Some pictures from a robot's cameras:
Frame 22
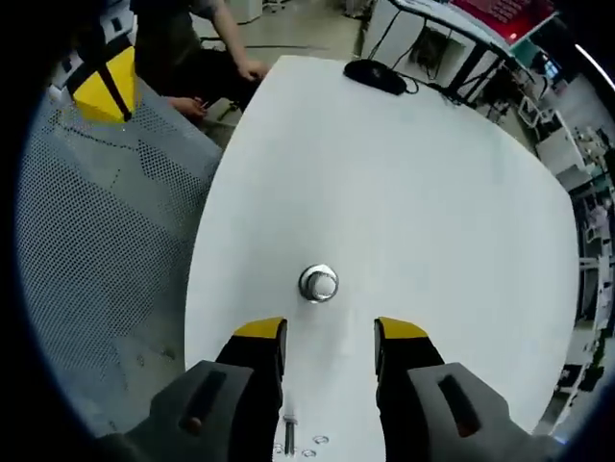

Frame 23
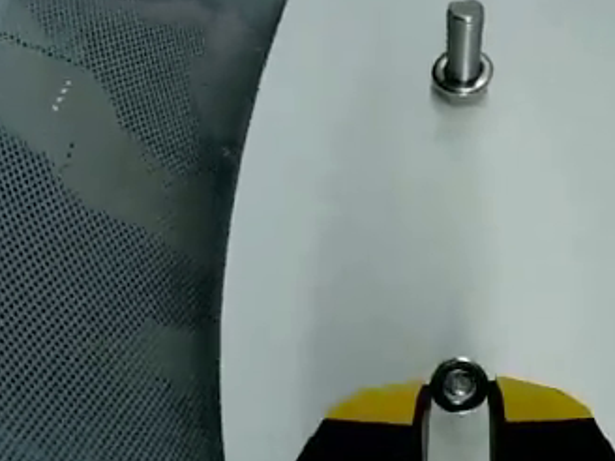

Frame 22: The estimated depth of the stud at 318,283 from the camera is one hundred forty-two millimetres.
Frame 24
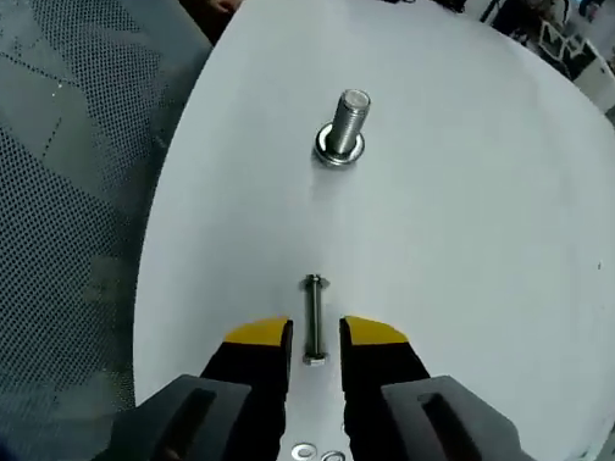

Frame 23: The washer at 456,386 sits one hundred thirteen millimetres from the camera.
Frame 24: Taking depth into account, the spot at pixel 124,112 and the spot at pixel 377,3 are three hundred ninety-four millimetres apart.
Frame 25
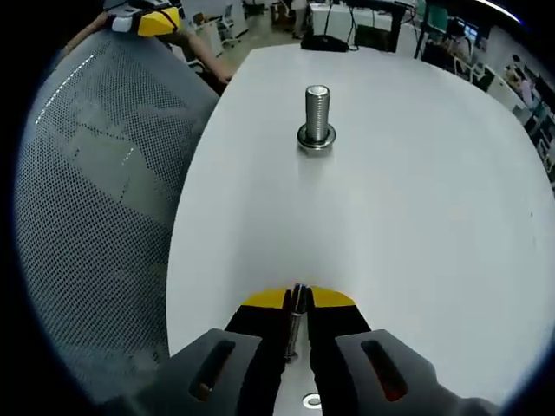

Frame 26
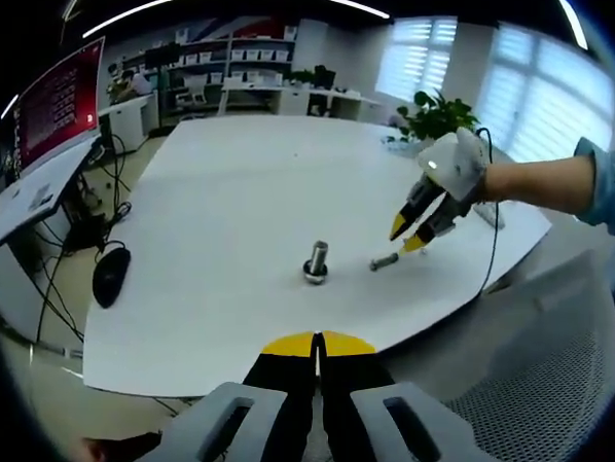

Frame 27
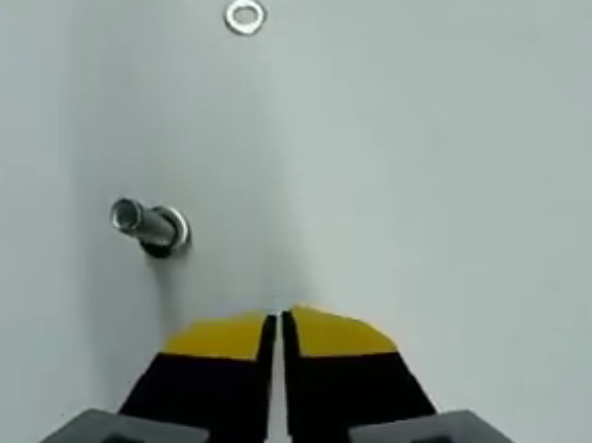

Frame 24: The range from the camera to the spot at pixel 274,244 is one hundred eighty-four millimetres.
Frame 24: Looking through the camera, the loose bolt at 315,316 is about one hundred sixty-seven millimetres away.
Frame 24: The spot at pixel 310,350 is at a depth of one hundred sixty-four millimetres.
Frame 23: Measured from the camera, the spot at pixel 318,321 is two hundred ten millimetres away.
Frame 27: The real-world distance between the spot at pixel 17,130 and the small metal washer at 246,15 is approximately one hundred twenty-five millimetres.
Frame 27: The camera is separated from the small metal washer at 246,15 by one hundred eighty-nine millimetres.
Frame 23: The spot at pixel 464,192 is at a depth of two hundred five millimetres.
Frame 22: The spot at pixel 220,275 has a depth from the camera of one hundred ninety-eight millimetres.
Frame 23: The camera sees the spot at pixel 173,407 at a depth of two hundred thirty-one millimetres.
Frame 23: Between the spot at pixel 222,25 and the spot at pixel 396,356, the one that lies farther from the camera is the spot at pixel 222,25.
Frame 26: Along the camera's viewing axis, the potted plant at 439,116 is seven hundred fifty-eight millimetres out.
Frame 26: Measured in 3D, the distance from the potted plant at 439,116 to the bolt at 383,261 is eight hundred thirty-six millimetres.
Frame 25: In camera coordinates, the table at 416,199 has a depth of one hundred forty-eight millimetres.
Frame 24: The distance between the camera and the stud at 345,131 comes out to one hundred sixty millimetres.
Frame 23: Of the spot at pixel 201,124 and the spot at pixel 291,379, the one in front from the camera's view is the spot at pixel 291,379.
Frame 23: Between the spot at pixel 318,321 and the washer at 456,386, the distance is one hundred five millimetres.
